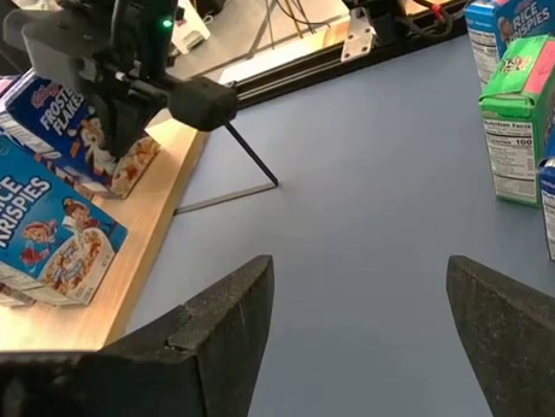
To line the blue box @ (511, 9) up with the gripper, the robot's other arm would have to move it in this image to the left.
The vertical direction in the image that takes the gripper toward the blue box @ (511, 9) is up.
